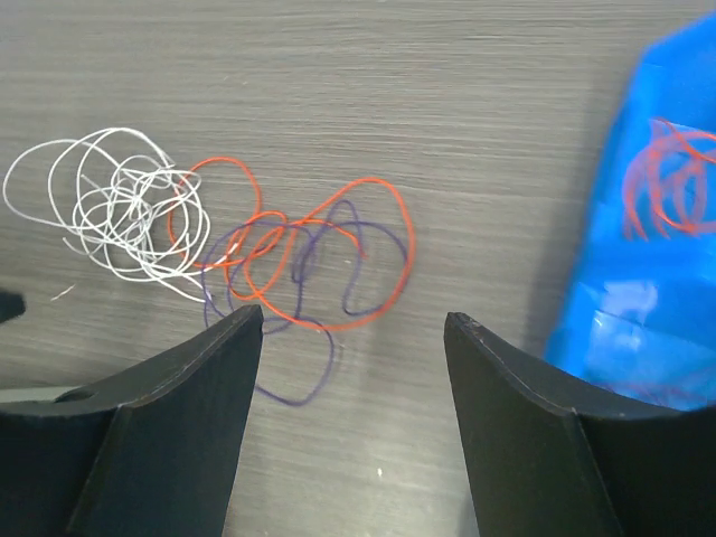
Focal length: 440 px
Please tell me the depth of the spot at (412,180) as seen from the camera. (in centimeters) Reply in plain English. From where the picture was taken, the spot at (412,180) is about 34.7 centimeters away.
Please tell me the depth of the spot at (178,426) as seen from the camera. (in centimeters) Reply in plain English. From where the picture was taken, the spot at (178,426) is about 8.3 centimeters away.
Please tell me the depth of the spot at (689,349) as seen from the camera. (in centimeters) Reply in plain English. From where the picture was taken, the spot at (689,349) is about 28.1 centimeters away.
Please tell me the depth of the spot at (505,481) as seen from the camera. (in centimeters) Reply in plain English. From where the picture was taken, the spot at (505,481) is about 8.9 centimeters away.
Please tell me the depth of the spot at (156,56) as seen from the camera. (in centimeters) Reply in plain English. From where the picture was taken, the spot at (156,56) is about 42.4 centimeters away.
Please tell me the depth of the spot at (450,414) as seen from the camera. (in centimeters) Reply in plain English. From where the picture was taken, the spot at (450,414) is about 30.2 centimeters away.
